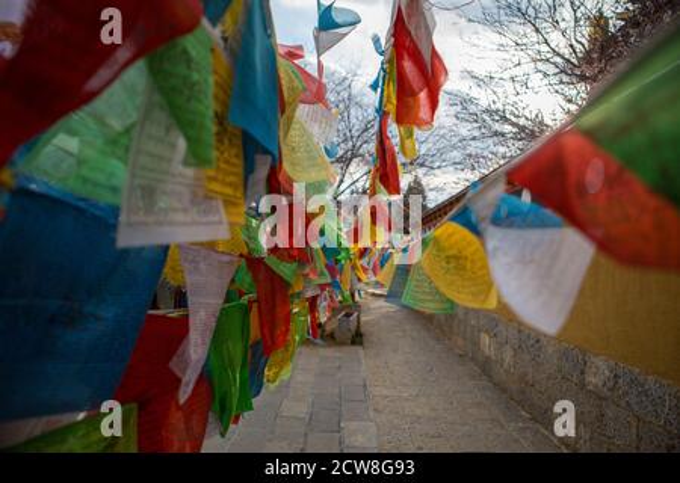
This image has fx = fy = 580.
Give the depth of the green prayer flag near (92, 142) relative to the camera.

From the look of it, the green prayer flag near (92, 142) is 105 cm from the camera.

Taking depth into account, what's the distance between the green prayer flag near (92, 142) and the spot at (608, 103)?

A string stretched from the green prayer flag near (92, 142) to the spot at (608, 103) would measure 92 cm.

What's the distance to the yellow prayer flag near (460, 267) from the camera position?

Looking through the camera, the yellow prayer flag near (460, 267) is about 156 cm away.

